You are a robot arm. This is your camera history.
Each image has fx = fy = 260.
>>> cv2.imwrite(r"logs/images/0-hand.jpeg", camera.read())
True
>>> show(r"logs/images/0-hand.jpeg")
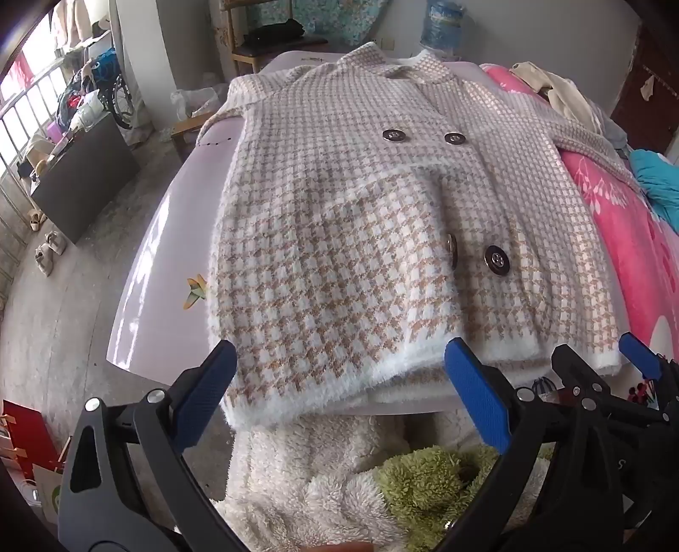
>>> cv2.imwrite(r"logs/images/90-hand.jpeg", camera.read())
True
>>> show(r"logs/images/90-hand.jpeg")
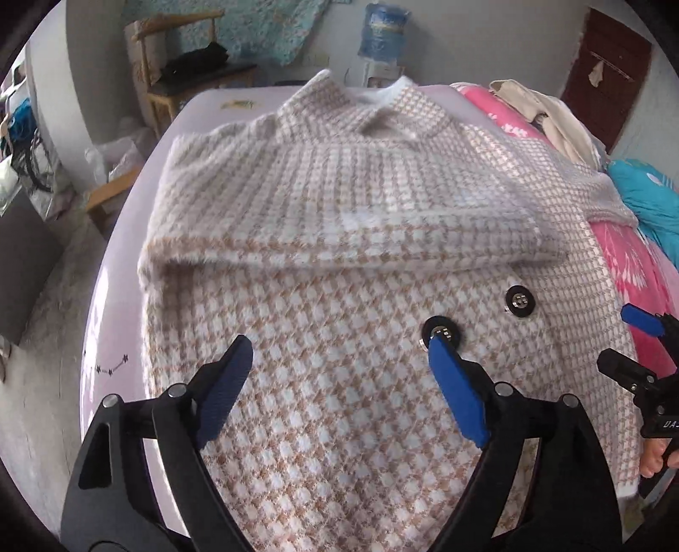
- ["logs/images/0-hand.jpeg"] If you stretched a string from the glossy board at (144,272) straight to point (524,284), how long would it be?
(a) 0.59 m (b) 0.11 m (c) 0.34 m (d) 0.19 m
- c
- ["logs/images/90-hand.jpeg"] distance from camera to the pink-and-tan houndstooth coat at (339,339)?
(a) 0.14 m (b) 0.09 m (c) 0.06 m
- a
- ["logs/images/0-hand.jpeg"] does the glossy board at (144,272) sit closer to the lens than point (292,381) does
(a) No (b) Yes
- a
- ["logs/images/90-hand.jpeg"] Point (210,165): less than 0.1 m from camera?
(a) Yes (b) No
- b
